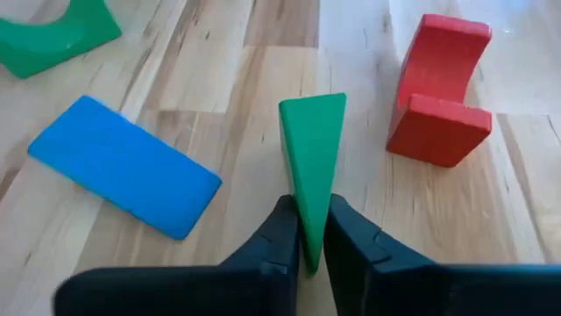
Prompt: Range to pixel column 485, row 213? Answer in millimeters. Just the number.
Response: 120

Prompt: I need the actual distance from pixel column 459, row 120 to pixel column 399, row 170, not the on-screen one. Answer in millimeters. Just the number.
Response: 34

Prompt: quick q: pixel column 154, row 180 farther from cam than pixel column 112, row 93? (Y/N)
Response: N

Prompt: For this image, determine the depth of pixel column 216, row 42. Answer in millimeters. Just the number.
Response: 169

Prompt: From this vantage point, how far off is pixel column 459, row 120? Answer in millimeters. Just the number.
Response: 104

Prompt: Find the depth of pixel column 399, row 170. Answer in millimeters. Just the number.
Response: 130

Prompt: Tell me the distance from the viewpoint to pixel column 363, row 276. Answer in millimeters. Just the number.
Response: 61

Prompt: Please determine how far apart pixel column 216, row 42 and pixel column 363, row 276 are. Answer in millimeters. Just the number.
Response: 155

